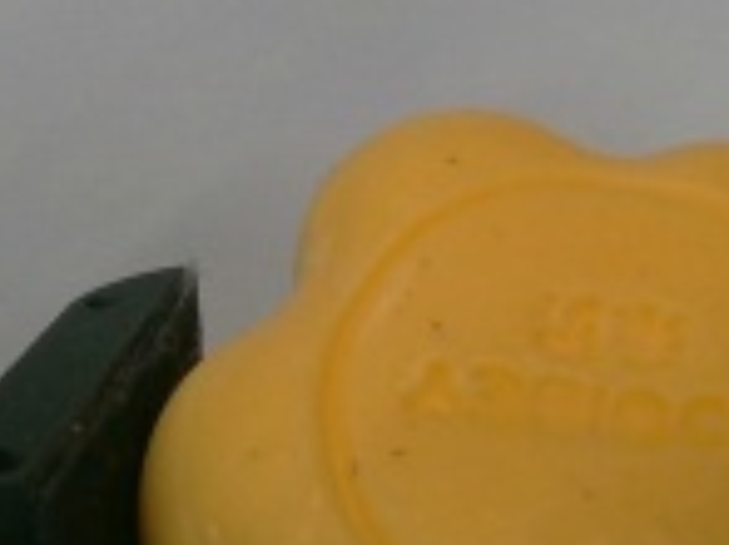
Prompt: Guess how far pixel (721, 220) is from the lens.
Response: About 7.8 cm

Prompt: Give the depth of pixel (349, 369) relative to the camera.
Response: About 7.2 cm

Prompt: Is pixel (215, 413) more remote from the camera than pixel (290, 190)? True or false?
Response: False

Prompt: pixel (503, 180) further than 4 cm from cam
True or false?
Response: True

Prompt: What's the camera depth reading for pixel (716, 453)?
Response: About 6.7 cm

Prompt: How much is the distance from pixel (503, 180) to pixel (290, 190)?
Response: About 6.6 cm

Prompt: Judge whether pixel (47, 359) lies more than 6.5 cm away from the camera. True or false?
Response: True

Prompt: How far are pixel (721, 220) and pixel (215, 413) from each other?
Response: About 3.9 cm

